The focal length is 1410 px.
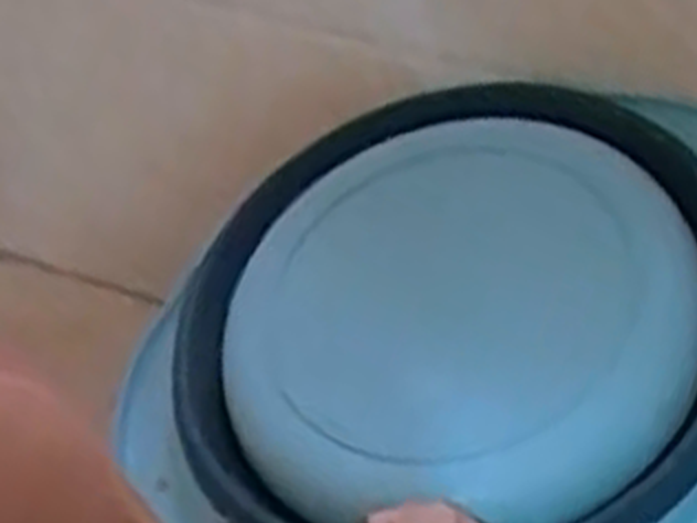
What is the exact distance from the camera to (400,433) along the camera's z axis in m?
0.745

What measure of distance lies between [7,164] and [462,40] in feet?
1.388

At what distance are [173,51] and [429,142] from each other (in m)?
0.228

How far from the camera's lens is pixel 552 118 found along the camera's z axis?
2.773 ft

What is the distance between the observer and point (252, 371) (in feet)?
2.584

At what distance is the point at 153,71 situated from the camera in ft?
3.351

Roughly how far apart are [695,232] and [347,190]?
8.39 inches

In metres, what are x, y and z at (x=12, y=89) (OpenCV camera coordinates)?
(-0.252, -0.129, 1.096)

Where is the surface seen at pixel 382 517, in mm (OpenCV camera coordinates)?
(17, 127, 700)

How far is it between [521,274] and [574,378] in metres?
0.080

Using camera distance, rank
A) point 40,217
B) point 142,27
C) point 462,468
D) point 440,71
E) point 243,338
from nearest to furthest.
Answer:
point 462,468 < point 243,338 < point 440,71 < point 142,27 < point 40,217

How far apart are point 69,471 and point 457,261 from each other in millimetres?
439

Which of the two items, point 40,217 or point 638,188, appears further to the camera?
point 40,217

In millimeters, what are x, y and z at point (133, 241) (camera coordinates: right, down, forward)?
(-167, -15, 1124)

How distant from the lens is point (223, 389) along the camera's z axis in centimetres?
79.6

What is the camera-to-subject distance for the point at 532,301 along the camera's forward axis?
804 mm

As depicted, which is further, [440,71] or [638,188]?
[440,71]

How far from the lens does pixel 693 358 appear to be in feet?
2.505

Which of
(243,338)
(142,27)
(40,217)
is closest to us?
(243,338)

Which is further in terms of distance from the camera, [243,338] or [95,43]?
[95,43]

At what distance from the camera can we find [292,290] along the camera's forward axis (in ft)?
2.715

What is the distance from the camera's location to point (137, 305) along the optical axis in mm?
1206

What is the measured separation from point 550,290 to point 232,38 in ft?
0.993
